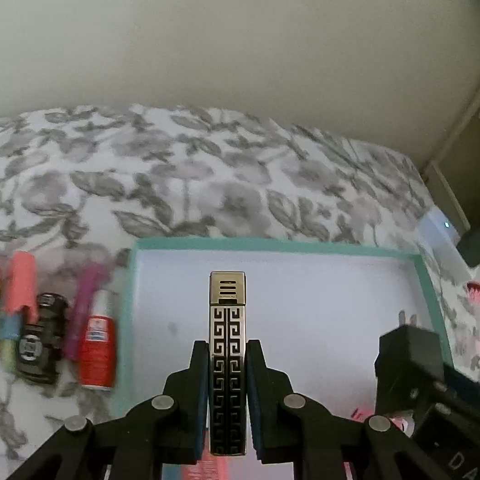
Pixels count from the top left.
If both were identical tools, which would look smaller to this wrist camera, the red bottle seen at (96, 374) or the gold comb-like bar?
The red bottle.
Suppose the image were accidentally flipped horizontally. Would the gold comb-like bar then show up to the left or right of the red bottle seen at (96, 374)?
Left.
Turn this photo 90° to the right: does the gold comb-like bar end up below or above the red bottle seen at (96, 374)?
Below.
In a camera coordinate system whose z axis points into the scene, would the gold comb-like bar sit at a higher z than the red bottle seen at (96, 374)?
No.
